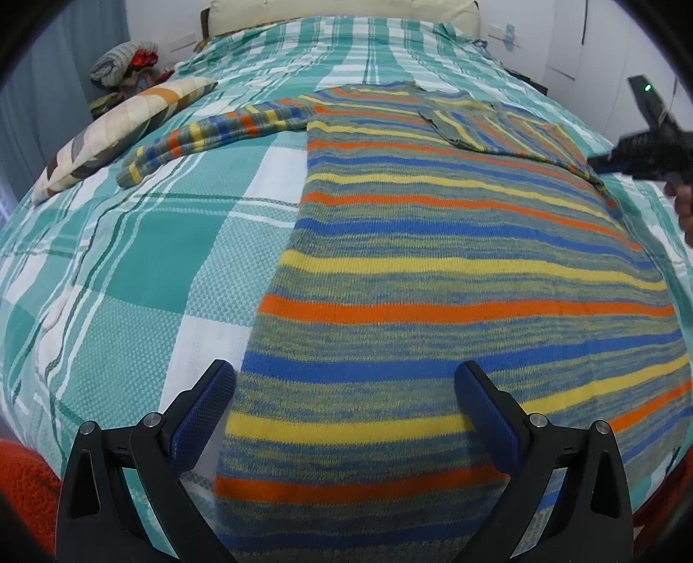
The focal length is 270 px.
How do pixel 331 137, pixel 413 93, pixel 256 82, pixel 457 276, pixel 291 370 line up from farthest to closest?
1. pixel 256 82
2. pixel 413 93
3. pixel 331 137
4. pixel 457 276
5. pixel 291 370

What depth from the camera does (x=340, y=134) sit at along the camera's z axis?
0.721 ft

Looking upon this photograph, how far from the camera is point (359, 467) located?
0.273 feet

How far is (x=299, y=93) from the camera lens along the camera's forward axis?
1.074 ft

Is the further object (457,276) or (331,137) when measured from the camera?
(331,137)

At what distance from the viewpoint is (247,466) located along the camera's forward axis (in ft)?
0.269

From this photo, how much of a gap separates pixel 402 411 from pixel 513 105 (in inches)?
24.24

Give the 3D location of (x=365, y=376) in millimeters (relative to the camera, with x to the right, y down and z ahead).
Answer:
(9, 36, 103)

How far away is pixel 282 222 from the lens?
15.8 centimetres

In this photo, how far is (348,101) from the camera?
0.284 m

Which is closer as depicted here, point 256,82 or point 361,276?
point 361,276

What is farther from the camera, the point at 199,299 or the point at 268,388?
the point at 199,299

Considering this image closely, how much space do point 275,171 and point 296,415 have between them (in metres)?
0.178

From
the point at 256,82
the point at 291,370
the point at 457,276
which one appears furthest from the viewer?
the point at 256,82

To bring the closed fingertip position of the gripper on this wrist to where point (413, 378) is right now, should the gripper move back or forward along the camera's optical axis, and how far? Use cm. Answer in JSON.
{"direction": "back", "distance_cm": 2.9}

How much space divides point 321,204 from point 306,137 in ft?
0.375

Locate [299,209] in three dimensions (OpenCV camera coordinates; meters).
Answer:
(-0.027, -0.048, 0.161)

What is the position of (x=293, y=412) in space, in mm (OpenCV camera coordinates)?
(-19, 49, 95)

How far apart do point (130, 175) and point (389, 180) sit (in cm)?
26.4

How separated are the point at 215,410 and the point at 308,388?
1.50 inches

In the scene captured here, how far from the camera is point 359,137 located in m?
0.219

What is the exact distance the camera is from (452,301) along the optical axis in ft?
0.394

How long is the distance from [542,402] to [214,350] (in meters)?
0.153

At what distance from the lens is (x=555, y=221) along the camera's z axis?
15.6 cm

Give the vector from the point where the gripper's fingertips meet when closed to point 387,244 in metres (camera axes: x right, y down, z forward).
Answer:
(0.024, -0.058, 0.011)

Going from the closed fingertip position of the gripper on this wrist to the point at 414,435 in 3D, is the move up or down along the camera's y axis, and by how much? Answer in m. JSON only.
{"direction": "down", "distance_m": 0.022}

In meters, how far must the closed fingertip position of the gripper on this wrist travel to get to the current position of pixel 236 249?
0.084
